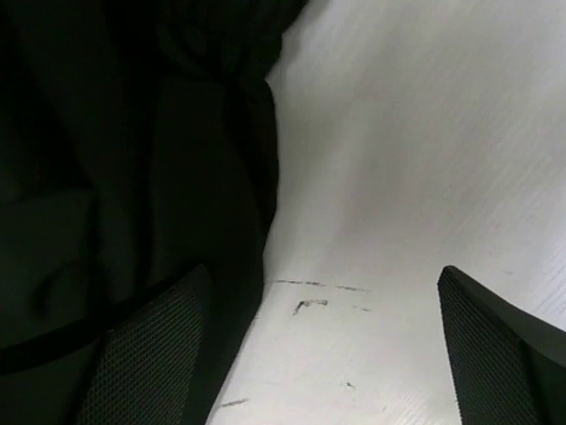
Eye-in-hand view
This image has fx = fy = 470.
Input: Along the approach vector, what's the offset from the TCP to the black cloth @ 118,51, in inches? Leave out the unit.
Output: 1.4
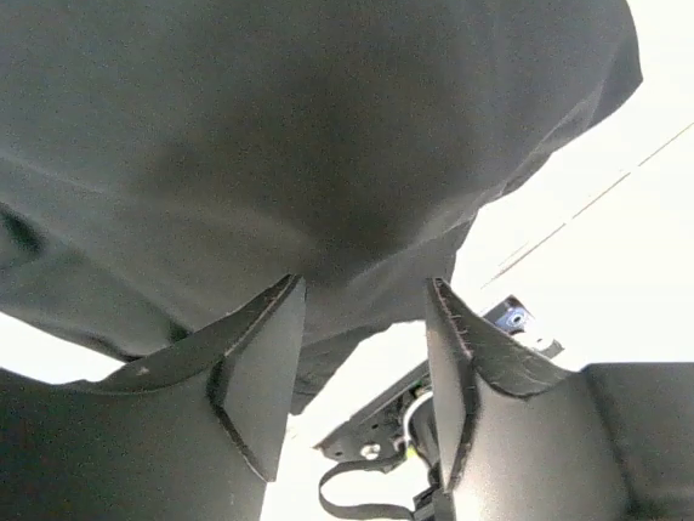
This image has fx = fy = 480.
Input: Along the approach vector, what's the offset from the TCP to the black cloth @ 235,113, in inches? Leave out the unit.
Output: 1.9
